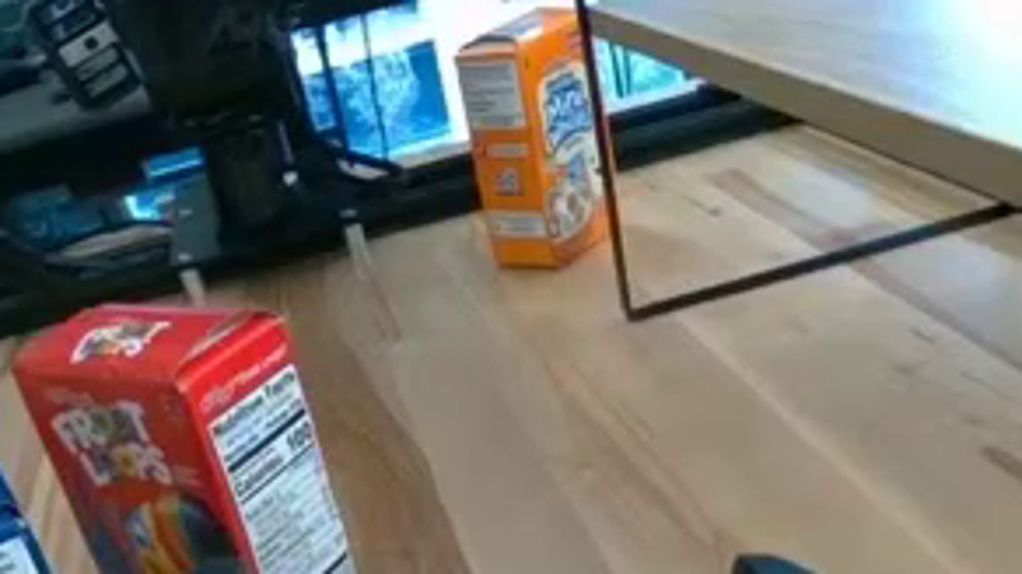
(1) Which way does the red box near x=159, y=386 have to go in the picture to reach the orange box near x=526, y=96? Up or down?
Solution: Up.
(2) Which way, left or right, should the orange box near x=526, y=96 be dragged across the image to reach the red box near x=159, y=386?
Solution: Left.
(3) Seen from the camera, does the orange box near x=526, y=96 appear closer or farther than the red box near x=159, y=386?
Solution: Farther.
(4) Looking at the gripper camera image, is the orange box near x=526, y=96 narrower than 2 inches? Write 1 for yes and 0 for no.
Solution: 0
